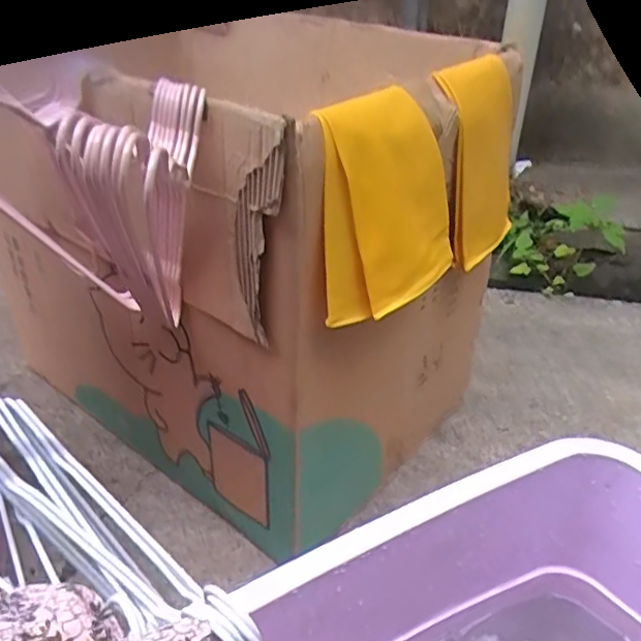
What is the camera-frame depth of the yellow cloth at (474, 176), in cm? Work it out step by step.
Edge pixels: (469, 60), (491, 252)
Actual size across the line of sight ~ 27.0 cm
Size in pixels = sqrt((491 - 469)**2 + (252 - 60)**2) = 193 px
Focal length ~ 620 px
Depth = focal length * actual size / size in pixels = 620 * 27.0 / 193 = 86.7 cm
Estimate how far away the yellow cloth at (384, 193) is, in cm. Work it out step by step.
Edge pixels: (375, 91), (387, 315)
Actual size across the line of sight ~ 25.4 cm
Size in pixels = sqrt((387 - 375)**2 + (315 - 91)**2) = 224 px
Depth = focal length * actual size / size in pixels = 620 * 25.4 / 224 = 70.3 cm
